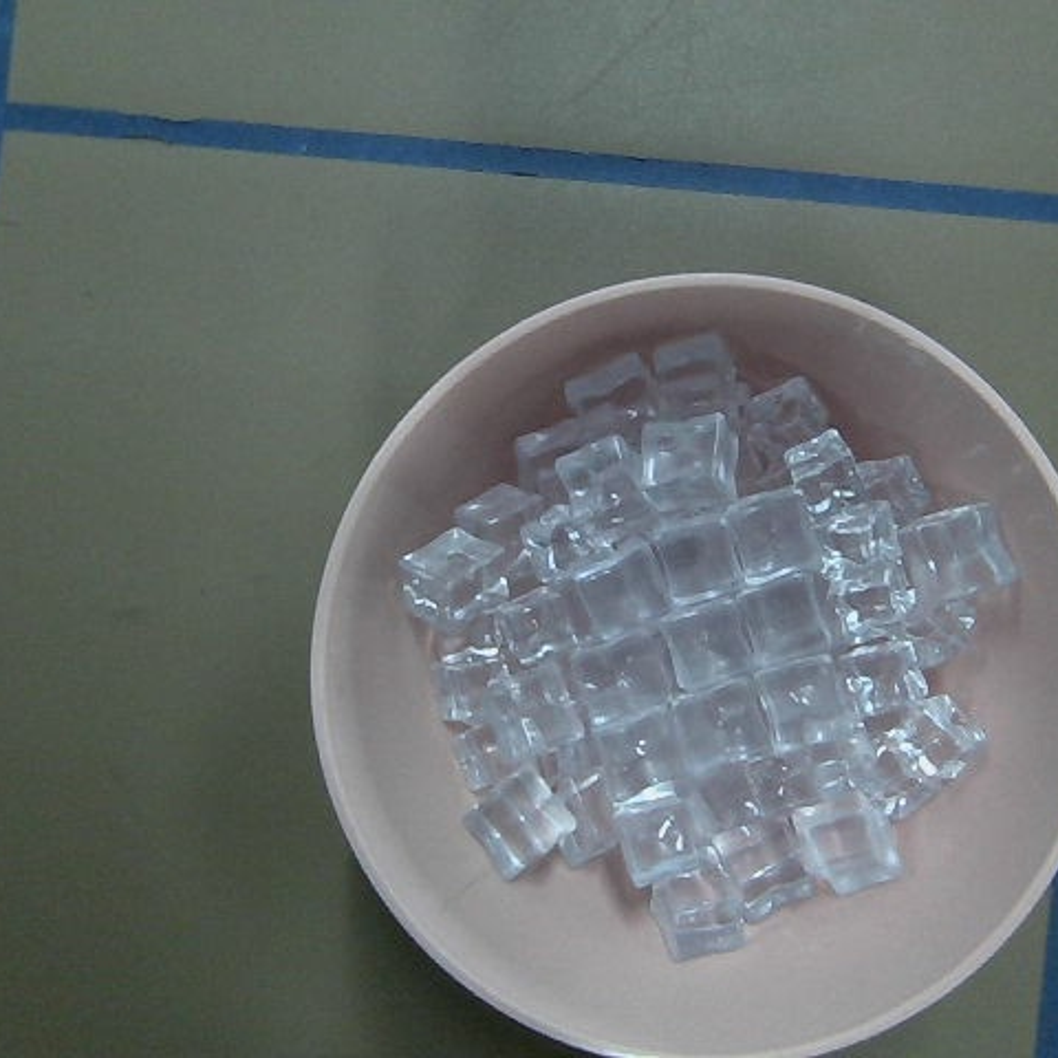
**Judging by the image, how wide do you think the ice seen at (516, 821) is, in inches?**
Somewhere near 1.0 in.

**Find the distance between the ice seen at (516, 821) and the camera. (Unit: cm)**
About 30.9 cm.

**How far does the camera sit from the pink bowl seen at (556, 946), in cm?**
Somewhere near 29.5 cm.

